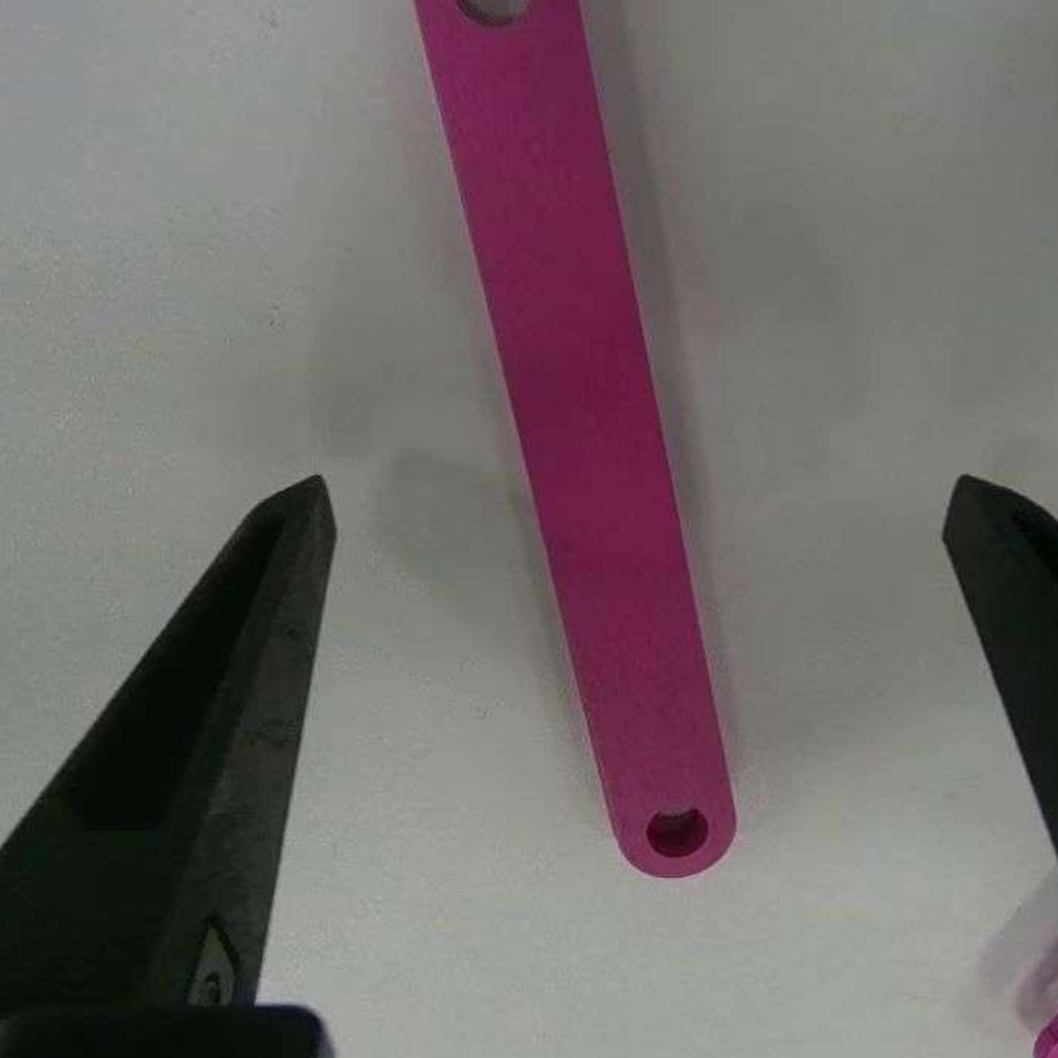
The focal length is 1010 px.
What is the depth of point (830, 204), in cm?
12.7
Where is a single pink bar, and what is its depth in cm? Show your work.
Pixel: (581, 435)
Endpoints: (519, 445), (660, 415)
Size in pixels = √((660 − 519)² + (445 − 415)²) = 144 px
Actual size ≈ 1.8 cm
Distance = focal length × actual size ÷ size in pixels = 1010 × 1.8 ÷ 144 = 12.6 cm
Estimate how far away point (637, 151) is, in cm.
12.4
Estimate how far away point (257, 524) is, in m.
0.11
